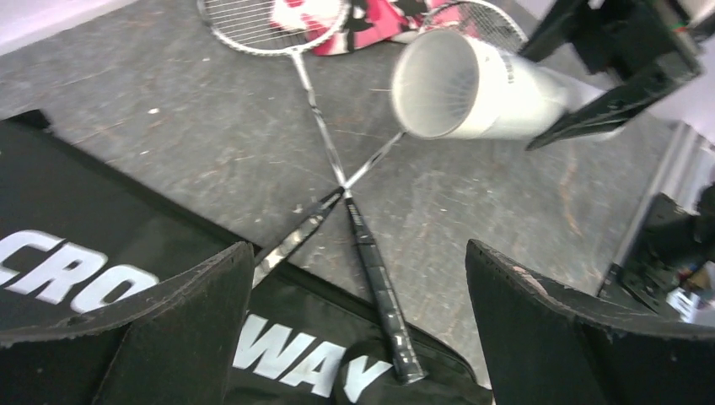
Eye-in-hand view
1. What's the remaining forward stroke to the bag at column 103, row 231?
Roughly 117 mm.
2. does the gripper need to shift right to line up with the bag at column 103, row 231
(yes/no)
No.
